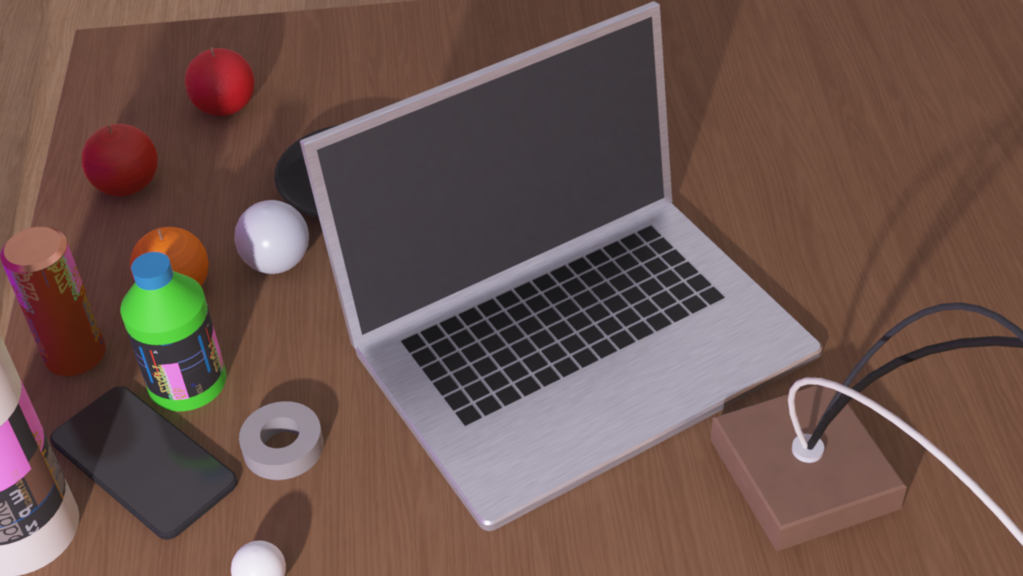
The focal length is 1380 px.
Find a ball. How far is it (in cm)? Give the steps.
Position in the image: (271, 237)
Opposite edges: (245, 211), (297, 262)
Size in the image = √((297 - 245)² + (262 - 211)²) = 73 px
Physical size ≈ 6.5 cm
Depth = focal length · physical size / size in the image = 1380 · 6.5 / 73 = 122.9 cm
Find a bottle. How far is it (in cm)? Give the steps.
Position in the image: (172, 335)
Opposite edges: (131, 344), (210, 317)
Size in the image = √((210 - 131)² + (344 - 317)²) = 83 px
Physical size ≈ 6.5 cm
Depth = focal length · physical size / size in the image = 1380 · 6.5 / 83 = 108.1 cm
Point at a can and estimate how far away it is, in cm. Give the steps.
Position in the image: (53, 300)
Opposite edges: (23, 314), (84, 288)
Size in the image = √((84 - 23)² + (314 - 288)²) = 66 px
Physical size ≈ 5.2 cm
Depth = focal length · physical size / size in the image = 1380 · 5.2 / 66 = 108.7 cm
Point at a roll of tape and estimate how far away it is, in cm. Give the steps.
Position in the image: (286, 456)
Opposite edges: (242, 450), (320, 430)
Size in the image = √((320 - 242)² + (450 - 430)²) = 81 px
Physical size ≈ 6.4 cm
Depth = focal length · physical size / size in the image = 1380 · 6.4 / 81 = 109.0 cm
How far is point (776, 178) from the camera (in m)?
1.331
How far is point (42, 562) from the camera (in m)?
1.048
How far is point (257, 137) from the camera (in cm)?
140.8
